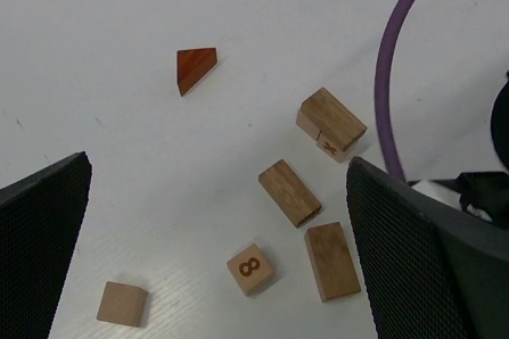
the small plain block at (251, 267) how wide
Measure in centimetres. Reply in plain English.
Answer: The estimated width of the small plain block at (251, 267) is 3.1 centimeters.
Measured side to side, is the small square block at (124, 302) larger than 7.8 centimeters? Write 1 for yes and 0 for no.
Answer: 0
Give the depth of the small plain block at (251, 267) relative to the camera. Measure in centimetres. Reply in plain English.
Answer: The range from the camera to the small plain block at (251, 267) is 37.5 centimeters.
